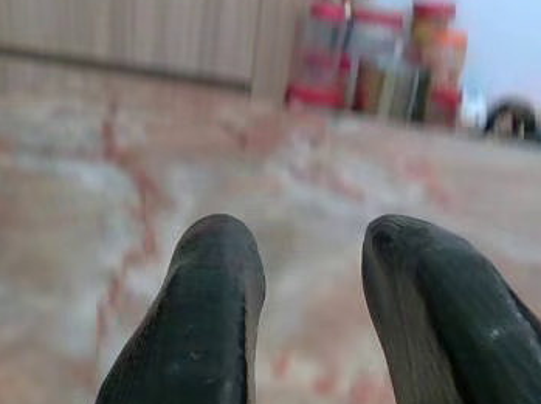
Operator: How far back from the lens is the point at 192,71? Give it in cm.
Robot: 102.9
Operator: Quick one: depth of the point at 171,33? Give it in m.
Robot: 1.011
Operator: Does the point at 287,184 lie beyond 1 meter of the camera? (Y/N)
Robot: N
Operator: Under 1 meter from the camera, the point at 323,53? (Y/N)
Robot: N
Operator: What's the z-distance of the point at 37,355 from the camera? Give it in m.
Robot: 0.303
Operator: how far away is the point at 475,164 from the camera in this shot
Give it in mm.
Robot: 738
